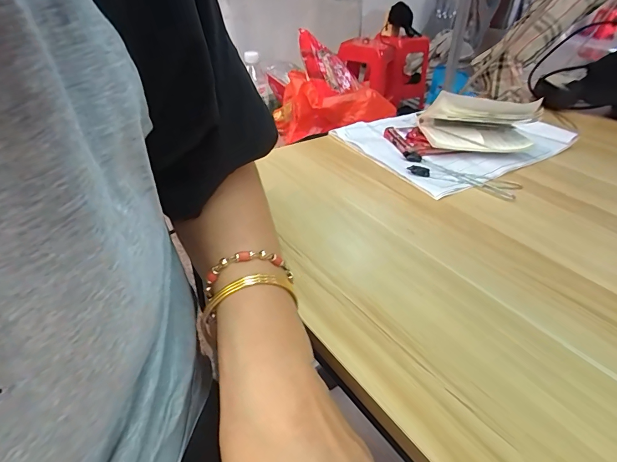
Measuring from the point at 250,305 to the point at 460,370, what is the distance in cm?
14.2

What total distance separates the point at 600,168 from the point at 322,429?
1.773 ft

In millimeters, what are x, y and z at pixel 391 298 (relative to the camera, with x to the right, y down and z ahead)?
(65, 53, 283)

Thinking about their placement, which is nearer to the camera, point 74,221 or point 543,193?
point 74,221

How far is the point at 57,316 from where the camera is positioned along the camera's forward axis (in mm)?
118

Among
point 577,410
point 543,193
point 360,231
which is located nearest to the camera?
point 577,410

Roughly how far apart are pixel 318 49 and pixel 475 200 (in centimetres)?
49.5

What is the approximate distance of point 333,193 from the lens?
15.87 inches

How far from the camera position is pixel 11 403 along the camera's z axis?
0.361 feet

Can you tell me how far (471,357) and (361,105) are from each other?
526mm

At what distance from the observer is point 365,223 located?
355 mm

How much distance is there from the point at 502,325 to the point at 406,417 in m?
0.112

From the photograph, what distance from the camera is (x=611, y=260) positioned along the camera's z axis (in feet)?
1.108

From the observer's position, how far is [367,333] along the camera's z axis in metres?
0.253

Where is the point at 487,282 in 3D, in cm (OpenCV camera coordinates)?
(15.0, 4.3, 30.2)

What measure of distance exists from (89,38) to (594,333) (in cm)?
34.9

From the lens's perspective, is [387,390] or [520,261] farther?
[520,261]

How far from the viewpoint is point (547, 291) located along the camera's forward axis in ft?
0.978

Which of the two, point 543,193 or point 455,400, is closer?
point 455,400

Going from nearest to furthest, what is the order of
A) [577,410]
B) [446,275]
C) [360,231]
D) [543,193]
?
[577,410]
[446,275]
[360,231]
[543,193]

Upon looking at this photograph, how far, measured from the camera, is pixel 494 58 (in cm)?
64.1

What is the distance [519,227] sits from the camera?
1.208 ft

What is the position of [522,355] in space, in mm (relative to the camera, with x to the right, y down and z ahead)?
(147, 85, 246)
